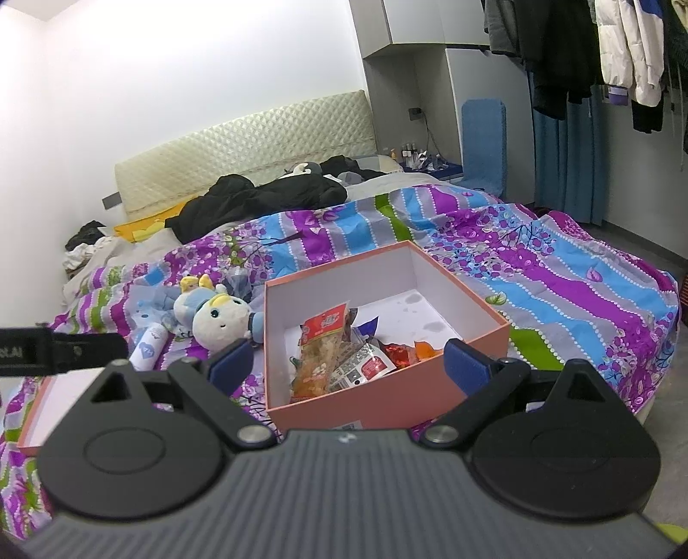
camera-nearest of the spot at pixel <250, 267> and the spot at pixel <406, 160>: the spot at pixel <250, 267>
deeper object, the spot at pixel <415, 225> vs the spot at pixel <257, 129>: the spot at pixel <257, 129>
further back: the spot at pixel <487, 256> or the spot at pixel <144, 32>: the spot at pixel <144, 32>
3D dist the spot at pixel <415, 225> to the spot at pixel <142, 209>: 1.88m
range to the spot at pixel <142, 209>: 1.84m
